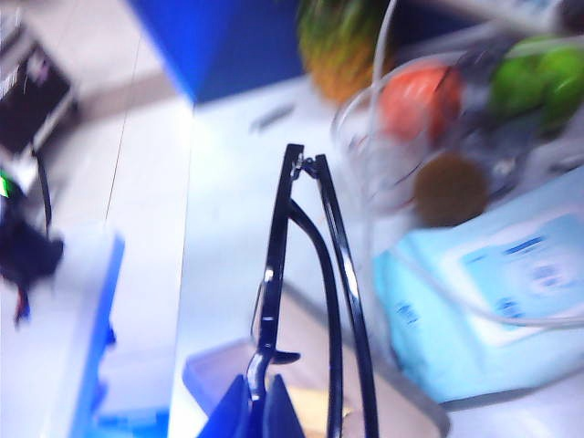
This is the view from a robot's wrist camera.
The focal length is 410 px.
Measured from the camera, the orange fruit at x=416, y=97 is 36 centimetres away.
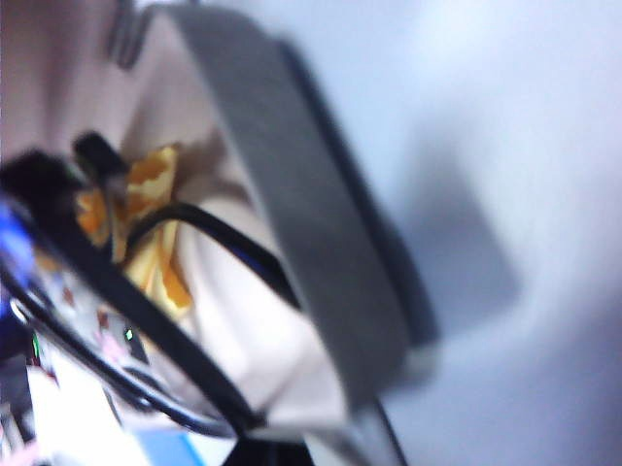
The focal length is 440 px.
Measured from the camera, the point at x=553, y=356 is 5 centimetres away.
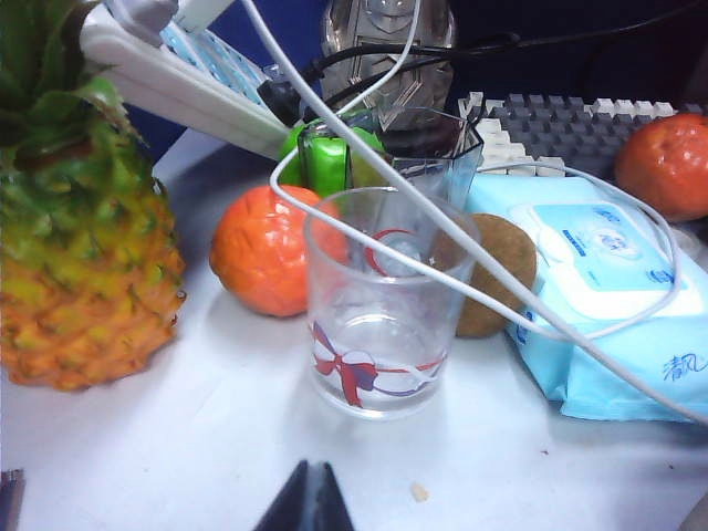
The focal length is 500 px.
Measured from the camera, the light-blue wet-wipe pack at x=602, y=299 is 27 centimetres away.
